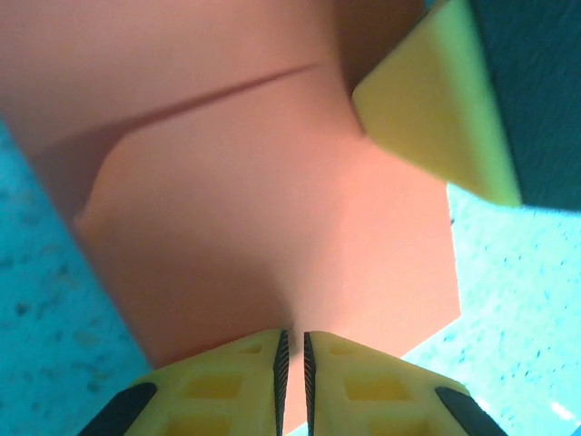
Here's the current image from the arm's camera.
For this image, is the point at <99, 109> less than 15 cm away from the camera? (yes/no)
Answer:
Yes
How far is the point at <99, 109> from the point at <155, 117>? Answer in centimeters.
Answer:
About 1.0 cm
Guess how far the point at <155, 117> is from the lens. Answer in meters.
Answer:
About 0.067 m
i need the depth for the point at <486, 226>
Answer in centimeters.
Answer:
About 12.0 cm
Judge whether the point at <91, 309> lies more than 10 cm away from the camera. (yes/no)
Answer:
No
